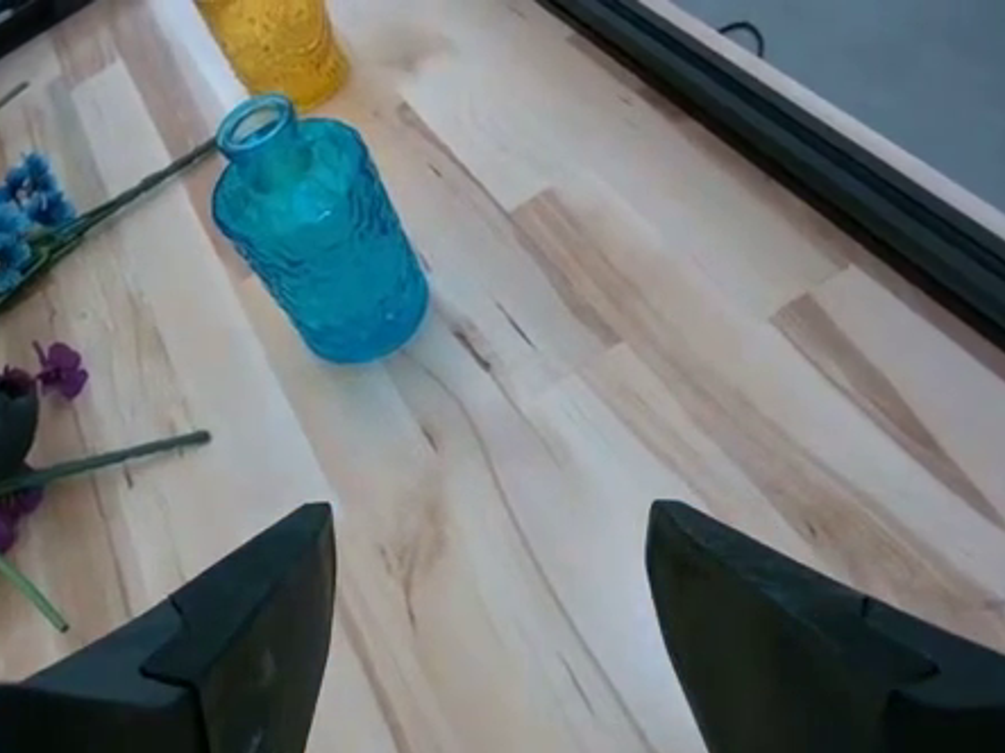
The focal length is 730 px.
Edge to edge, the blue vase near column 323, row 239 spans 6.1 centimetres.
The actual length of the blue vase near column 323, row 239 is close to 11.7 centimetres.
